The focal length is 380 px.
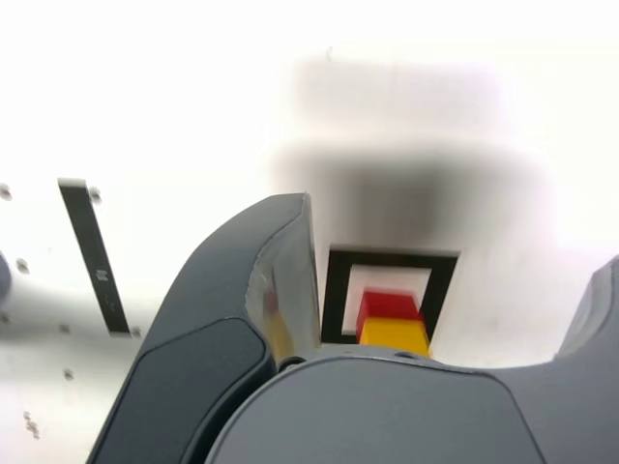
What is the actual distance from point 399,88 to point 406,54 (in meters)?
0.018

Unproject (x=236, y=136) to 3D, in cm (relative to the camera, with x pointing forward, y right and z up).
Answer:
(23.8, -4.4, 6.0)

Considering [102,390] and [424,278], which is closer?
[424,278]

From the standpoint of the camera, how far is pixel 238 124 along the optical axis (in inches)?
9.21

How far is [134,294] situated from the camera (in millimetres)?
310

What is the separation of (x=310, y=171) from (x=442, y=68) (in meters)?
0.098

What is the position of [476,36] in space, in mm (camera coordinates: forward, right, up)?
(204, 93, 107)

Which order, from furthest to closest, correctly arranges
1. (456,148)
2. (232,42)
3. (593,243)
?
(593,243) → (456,148) → (232,42)

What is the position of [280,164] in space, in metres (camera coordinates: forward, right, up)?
(0.247, -0.017, 0.044)

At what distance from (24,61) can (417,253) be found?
280 mm

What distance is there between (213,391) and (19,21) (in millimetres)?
249

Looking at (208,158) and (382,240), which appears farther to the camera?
(382,240)

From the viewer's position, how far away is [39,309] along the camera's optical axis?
0.323 meters

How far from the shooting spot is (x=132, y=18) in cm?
20.5

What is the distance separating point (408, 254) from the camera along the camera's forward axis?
282 mm

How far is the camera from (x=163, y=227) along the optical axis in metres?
0.275

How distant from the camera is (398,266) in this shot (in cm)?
28.8

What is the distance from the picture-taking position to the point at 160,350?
2.75 inches

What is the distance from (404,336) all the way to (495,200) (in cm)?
11.2

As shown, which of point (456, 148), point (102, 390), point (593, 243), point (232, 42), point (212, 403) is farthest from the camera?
point (102, 390)

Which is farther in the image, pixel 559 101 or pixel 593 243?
pixel 593 243

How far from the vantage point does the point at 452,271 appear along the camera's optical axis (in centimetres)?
28.9

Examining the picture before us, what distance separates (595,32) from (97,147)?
0.299m
